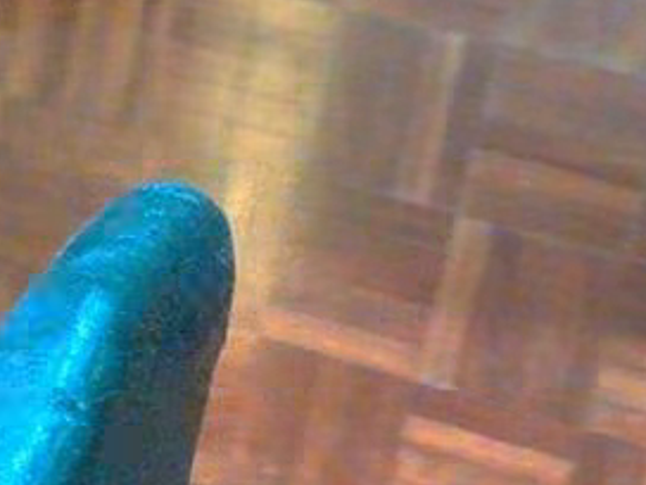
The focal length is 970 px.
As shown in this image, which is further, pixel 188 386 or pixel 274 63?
pixel 274 63

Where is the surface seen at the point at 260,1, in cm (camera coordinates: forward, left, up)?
(72.3, 4.8, 18.2)

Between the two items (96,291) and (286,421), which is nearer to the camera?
(96,291)

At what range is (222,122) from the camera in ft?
2.423

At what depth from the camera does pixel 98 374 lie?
2.70 inches

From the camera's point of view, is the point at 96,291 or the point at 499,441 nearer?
the point at 96,291

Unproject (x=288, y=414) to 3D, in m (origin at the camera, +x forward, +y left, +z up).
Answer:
(0.744, 0.026, -0.131)

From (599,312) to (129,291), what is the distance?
643 mm

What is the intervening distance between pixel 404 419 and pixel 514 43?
29.1 cm

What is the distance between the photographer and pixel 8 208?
2.602 feet

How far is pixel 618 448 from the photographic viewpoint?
687 mm

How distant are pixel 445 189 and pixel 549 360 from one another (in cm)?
14.8

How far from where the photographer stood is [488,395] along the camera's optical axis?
709 mm

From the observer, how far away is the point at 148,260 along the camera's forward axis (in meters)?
0.084

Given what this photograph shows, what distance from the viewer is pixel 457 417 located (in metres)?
0.714

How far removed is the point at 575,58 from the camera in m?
0.666

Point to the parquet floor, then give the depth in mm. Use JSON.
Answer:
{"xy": [473, 101], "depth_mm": 688}

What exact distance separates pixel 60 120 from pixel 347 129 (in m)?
0.231
